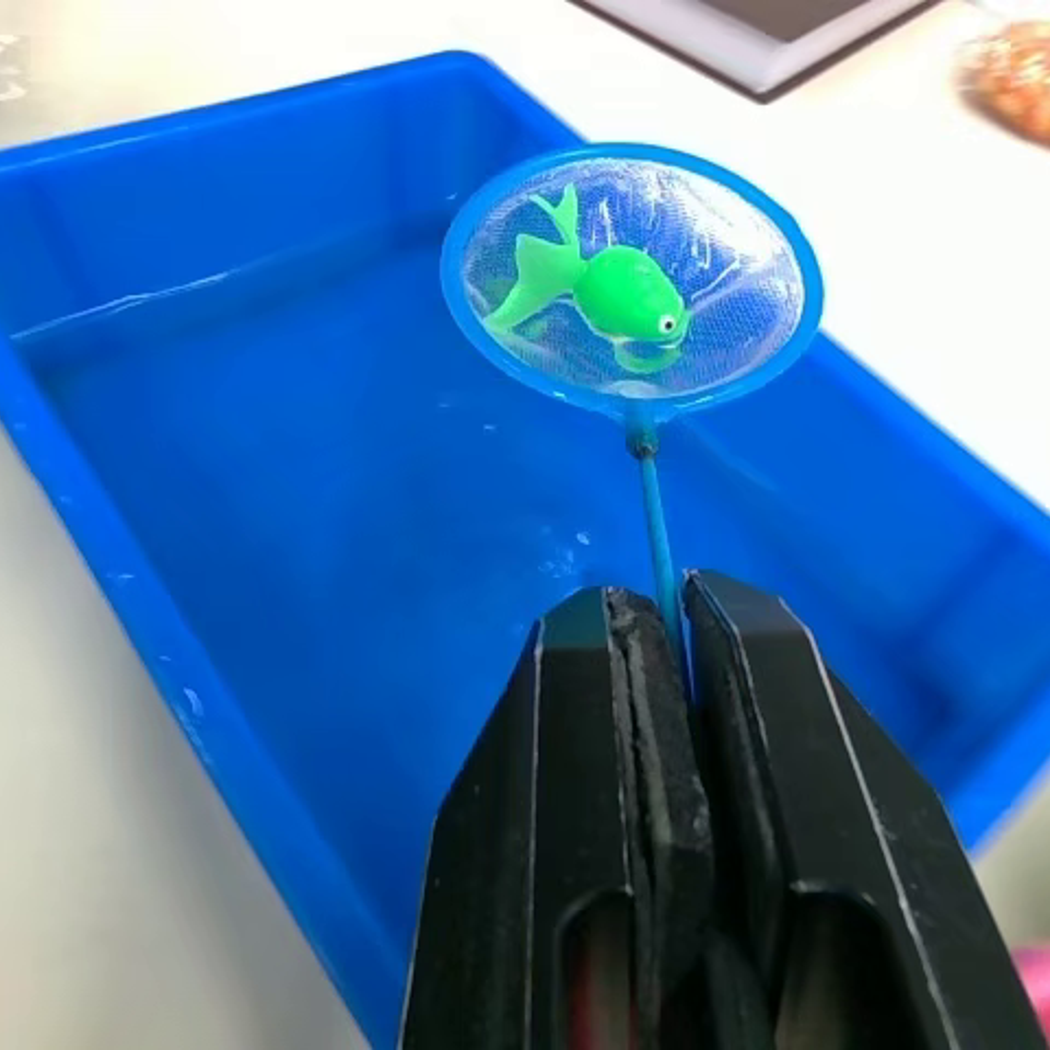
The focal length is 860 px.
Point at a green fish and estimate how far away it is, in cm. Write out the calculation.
Position in the image: (622, 289)
Endpoints: (514, 251), (691, 321)
Span in pixels = √((691 - 514)² + (321 - 251)²) = 190 px
True span ≈ 3.7 cm
Depth = focal length × true span / span in pixels = 860 × 3.7 / 190 = 16.7 cm
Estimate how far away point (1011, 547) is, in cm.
21.3
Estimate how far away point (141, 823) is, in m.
0.203
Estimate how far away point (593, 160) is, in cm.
17.3
